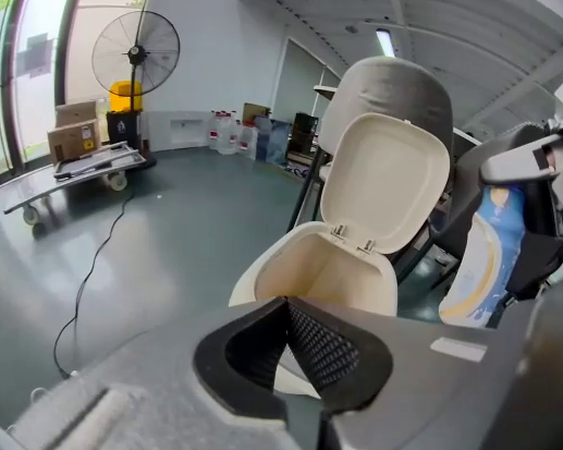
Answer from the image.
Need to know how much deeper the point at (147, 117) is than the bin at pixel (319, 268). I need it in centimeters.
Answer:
101.3 centimeters
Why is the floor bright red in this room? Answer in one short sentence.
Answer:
The floor isn't red; it is a grey-green colour.
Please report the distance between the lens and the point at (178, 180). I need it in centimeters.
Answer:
121.3 centimeters
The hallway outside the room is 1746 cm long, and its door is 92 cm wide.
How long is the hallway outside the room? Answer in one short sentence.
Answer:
The hallway is 1746 cm long.
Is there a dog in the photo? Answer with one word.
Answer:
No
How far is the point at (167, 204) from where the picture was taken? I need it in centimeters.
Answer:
93.6 centimeters
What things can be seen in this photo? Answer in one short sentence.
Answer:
There is a bin with a raised lid, a grey chair, a large fan, a cart with cardboard boxes, some plastic jugs, a cable and a blue and yellow packet.
